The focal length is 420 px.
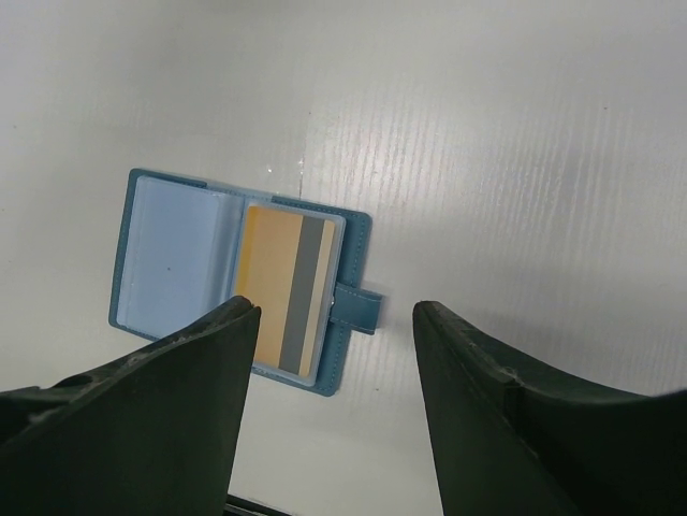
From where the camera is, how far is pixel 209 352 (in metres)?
0.10

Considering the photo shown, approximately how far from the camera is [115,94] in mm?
268

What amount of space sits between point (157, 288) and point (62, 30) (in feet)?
0.61

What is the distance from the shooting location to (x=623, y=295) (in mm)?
199

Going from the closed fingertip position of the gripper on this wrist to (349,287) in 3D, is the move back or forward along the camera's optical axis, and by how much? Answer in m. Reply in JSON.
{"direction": "forward", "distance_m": 0.080}

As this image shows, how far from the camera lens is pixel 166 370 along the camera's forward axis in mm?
81

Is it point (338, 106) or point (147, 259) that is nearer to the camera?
point (338, 106)

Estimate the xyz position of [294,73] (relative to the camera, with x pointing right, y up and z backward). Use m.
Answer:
(-0.026, 0.102, -0.237)

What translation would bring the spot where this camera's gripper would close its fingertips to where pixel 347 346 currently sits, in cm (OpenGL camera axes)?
(0.6, -3.3, -8.6)

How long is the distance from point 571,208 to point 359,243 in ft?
0.35

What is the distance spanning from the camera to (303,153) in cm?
23.7

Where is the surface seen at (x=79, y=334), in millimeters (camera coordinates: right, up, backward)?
(-178, -54, -284)

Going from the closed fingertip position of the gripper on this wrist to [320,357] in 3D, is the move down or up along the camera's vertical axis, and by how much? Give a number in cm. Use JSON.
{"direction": "down", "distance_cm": 3.8}

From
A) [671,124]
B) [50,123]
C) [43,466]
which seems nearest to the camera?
[43,466]

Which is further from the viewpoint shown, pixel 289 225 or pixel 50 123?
pixel 50 123

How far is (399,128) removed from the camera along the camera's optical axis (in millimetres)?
223

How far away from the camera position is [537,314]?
0.21m

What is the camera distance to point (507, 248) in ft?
0.69

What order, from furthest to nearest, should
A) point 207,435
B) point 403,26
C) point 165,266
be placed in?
point 165,266
point 403,26
point 207,435

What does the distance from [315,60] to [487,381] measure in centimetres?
20.8

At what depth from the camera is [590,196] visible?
20.1cm

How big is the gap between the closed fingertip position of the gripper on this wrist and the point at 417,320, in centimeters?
3.0

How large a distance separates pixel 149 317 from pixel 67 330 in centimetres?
7.6

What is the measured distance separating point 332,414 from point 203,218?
0.444 ft

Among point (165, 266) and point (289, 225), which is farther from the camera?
point (165, 266)

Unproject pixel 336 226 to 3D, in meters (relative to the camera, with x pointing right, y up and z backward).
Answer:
(-0.002, 0.015, -0.226)

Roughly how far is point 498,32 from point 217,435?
0.712ft
